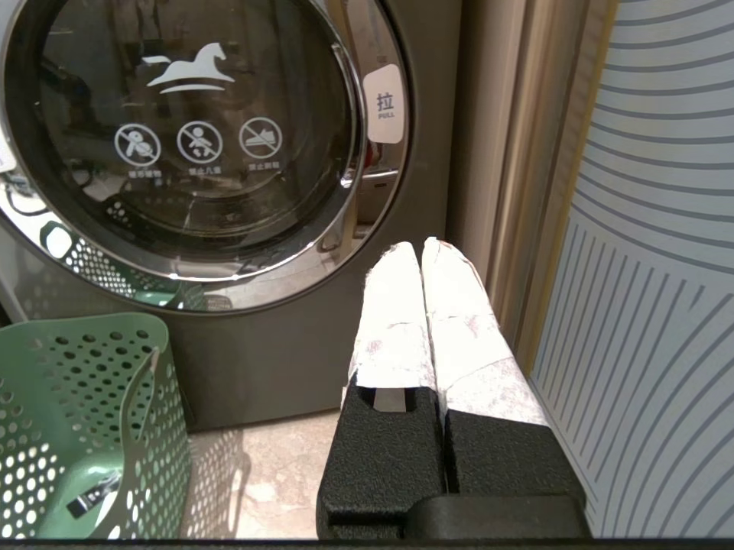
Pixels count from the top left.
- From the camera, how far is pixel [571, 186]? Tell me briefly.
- From the lens, pixel [571, 186] is about 0.350 m away.
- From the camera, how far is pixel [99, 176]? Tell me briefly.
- From the lens, pixel [99, 176] is about 0.624 m away.
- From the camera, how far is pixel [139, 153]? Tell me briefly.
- From the lens, pixel [139, 153] is about 0.616 m away.
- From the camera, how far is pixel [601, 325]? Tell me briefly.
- From the lens, pixel [601, 325] is about 0.342 m away.
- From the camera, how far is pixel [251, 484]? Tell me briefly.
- From the lens, pixel [251, 484] is about 0.846 m away.
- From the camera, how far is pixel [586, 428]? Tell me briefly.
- From the lens, pixel [586, 428] is about 0.381 m away.
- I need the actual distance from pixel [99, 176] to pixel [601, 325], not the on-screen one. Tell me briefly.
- Measured point to point, pixel [99, 176] and pixel [601, 325] are 0.591 m apart.
